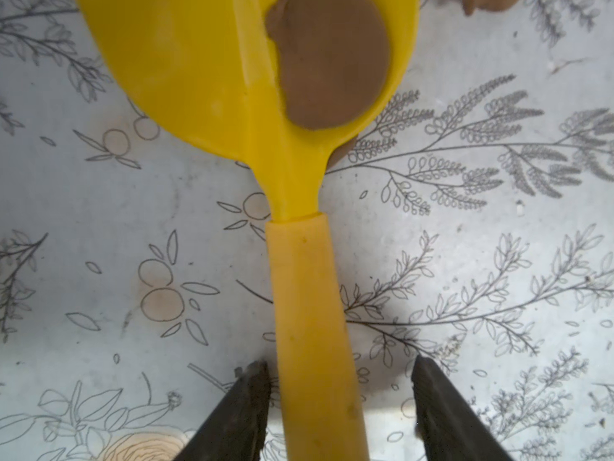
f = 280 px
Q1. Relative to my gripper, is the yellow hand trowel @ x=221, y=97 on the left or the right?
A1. left

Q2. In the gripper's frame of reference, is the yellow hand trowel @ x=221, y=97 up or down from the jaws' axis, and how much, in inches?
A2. up by 3.1 inches

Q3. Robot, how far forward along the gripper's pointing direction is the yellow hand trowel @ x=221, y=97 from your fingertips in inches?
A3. 0.4 inches

